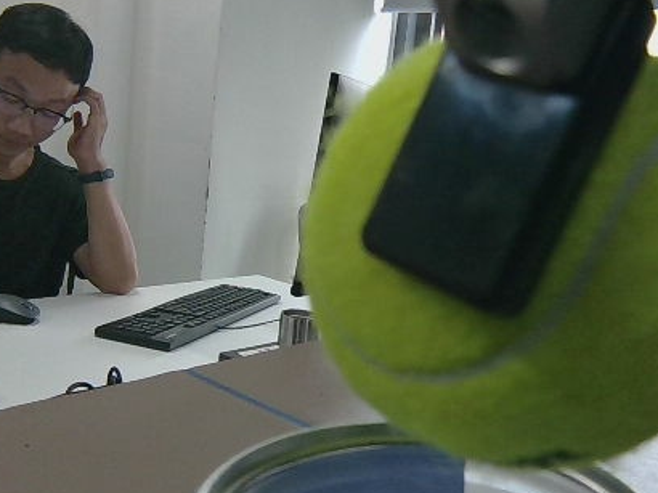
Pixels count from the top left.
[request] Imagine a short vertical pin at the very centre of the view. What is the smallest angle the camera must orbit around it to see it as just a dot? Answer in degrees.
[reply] 81
